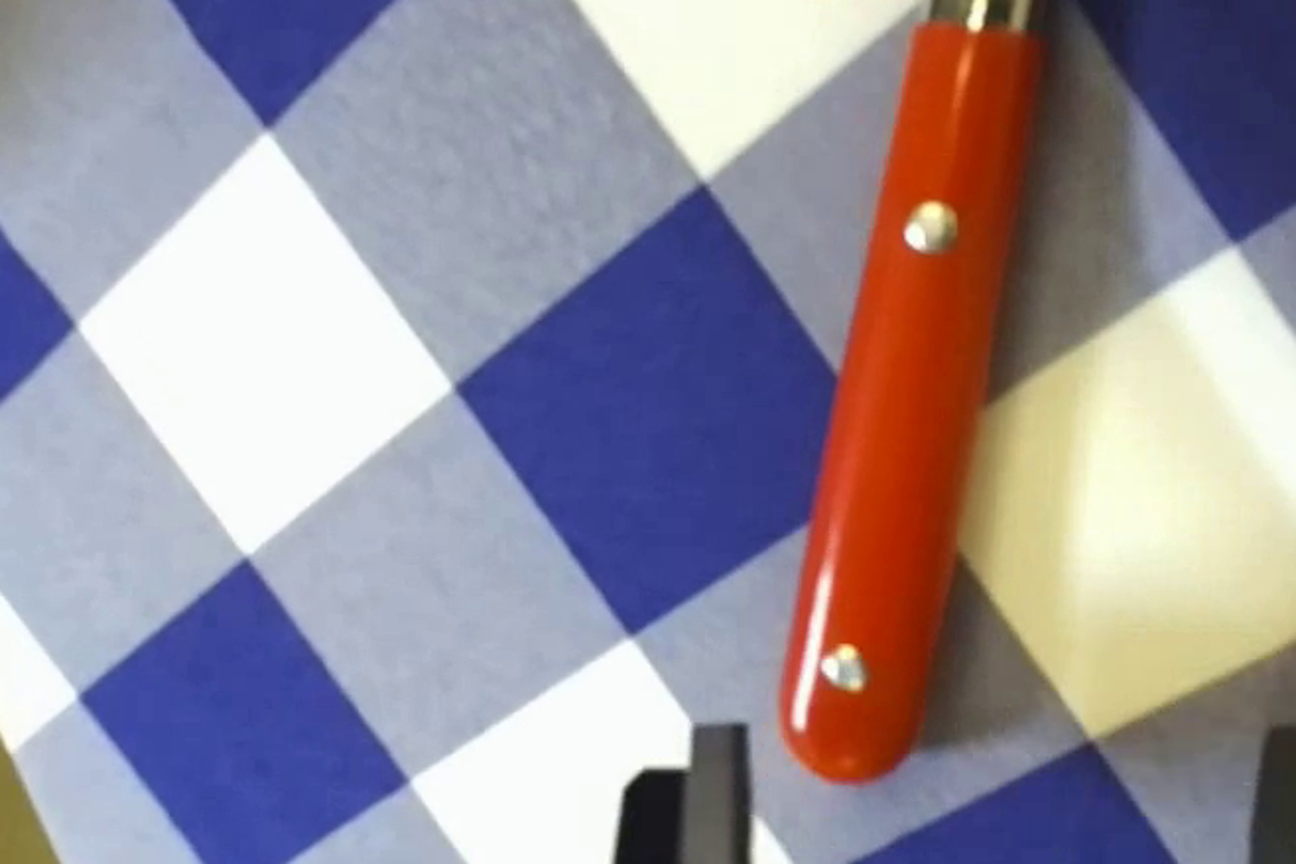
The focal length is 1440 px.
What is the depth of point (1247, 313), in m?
0.16
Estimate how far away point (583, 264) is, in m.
0.18
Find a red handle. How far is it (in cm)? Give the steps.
Location: (905, 388)
Endpoints: (838, 781), (977, 32)
Apparent size = √((977 - 838)² + (781 - 32)²) = 762 px
Actual size ≈ 8.5 cm
Distance from the camera = focal length × actual size / apparent size = 1440 × 8.5 / 762 = 16.1 cm
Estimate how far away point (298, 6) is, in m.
0.18
